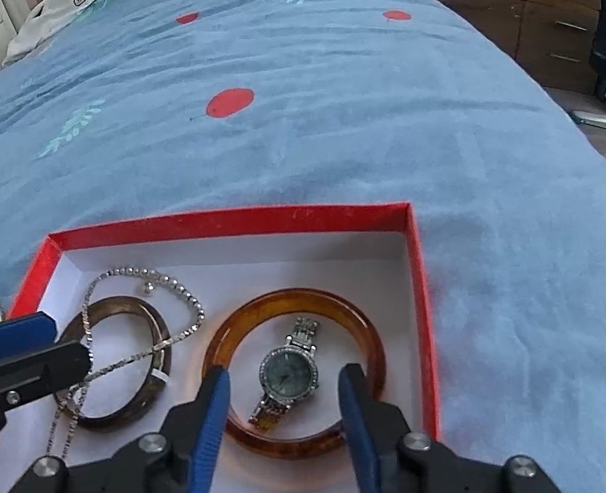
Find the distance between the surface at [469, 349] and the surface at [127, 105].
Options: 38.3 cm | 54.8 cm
38.3 cm
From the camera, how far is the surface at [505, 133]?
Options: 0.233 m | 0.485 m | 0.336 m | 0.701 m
0.233 m
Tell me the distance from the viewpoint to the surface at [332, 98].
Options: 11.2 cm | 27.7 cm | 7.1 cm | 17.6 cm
27.7 cm
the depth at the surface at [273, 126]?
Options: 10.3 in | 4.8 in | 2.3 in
10.3 in
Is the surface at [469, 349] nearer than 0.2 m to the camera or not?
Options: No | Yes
Yes
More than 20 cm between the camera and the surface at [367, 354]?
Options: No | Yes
No
